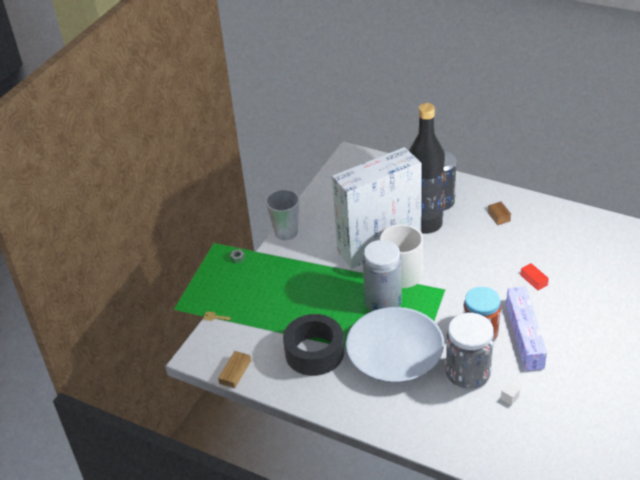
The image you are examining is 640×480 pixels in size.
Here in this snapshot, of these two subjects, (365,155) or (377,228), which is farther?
(365,155)

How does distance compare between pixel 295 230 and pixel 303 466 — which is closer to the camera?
pixel 295 230

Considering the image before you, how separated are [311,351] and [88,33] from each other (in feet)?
2.448

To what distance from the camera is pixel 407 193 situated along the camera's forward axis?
202.0cm

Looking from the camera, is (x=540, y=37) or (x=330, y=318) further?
(x=540, y=37)

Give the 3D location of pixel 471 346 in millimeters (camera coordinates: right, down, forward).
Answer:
(264, 185, 1748)

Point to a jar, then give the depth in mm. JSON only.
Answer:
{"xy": [469, 351], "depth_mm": 1757}

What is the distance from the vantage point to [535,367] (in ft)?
6.060

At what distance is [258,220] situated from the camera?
130.93 inches

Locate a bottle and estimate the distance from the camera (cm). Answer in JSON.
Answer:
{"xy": [430, 170], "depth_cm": 202.1}

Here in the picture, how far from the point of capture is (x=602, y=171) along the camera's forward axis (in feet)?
11.148

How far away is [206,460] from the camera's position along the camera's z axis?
5.003 feet

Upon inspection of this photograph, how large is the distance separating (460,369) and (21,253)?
0.861 m

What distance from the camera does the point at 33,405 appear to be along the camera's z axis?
2.813 metres

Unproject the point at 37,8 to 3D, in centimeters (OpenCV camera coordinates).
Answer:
(-125.5, -102.8, 446.0)

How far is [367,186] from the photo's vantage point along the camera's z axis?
6.400 feet

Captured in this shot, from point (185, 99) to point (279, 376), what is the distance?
2.477ft

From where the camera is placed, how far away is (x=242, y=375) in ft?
6.180

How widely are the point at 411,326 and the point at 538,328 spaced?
23.9 centimetres
